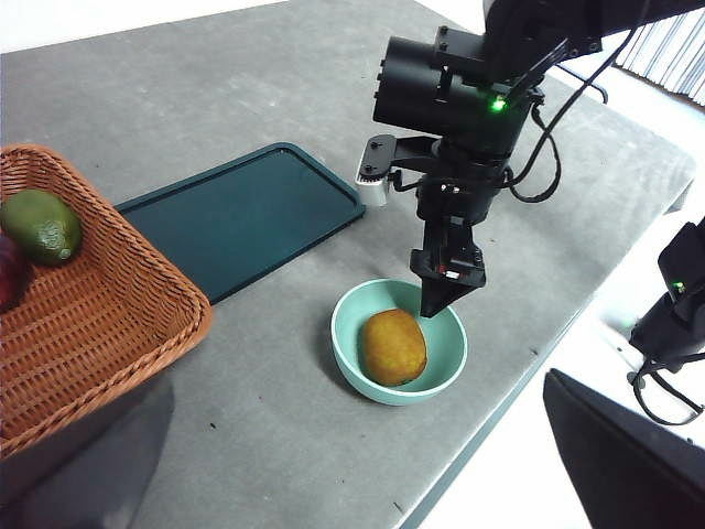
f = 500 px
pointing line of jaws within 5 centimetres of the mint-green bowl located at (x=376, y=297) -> no
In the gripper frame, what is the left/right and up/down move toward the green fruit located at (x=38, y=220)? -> 27.5 centimetres to the left, then 4.3 centimetres down
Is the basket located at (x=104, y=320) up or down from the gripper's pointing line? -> down
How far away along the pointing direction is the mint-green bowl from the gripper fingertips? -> approx. 32.8 centimetres
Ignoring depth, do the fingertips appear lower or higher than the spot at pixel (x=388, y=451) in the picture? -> higher
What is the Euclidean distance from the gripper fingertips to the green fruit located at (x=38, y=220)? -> approx. 41.4 centimetres
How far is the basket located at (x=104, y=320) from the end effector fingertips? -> approx. 38.4 centimetres
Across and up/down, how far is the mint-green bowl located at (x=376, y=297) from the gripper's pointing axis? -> 1.3 centimetres to the right, then 12.3 centimetres down
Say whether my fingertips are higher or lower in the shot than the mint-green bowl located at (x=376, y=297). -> lower
